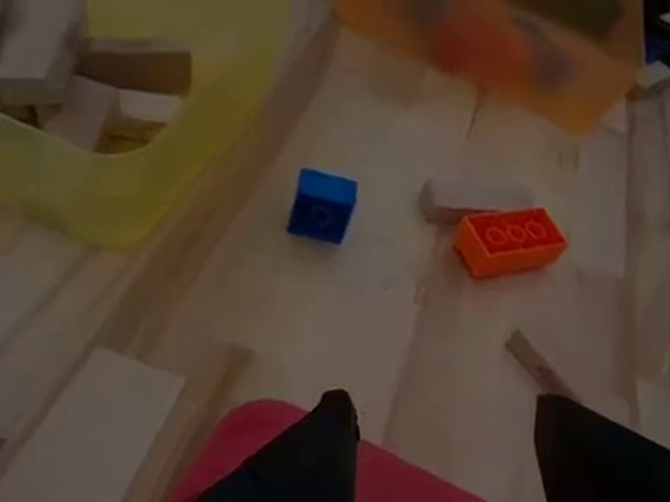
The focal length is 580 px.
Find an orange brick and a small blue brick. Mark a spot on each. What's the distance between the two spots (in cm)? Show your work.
Orange brick: at (509, 242), depth ≈ 35.0 cm
Small blue brick: at (323, 197), depth ≈ 30.3 cm
Offset in the image plane ≈ 10.8 cm
Depth offset = 35.0 − 30.3 = 4.7 cm
Distance = √(offset in the image plane² + depth offset²) = √(10.8² + 4.7²) = 11.8 cm
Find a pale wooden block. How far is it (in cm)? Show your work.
Position in the image: (61, 488)
Edge pixels: (38, 430), (123, 493)
Apparent size = √((123 − 38)² + (493 − 430)²) = 106 px
Physical size ≈ 4.3 cm
Depth = focal length × physical size ÷ apparent size = 580 × 4.3 ÷ 106 = 23.5 cm
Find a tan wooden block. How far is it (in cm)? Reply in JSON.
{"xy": [454, 197], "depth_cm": 36.6}
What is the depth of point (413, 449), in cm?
27.3
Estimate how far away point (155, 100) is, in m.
0.326
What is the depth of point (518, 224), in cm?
36.5
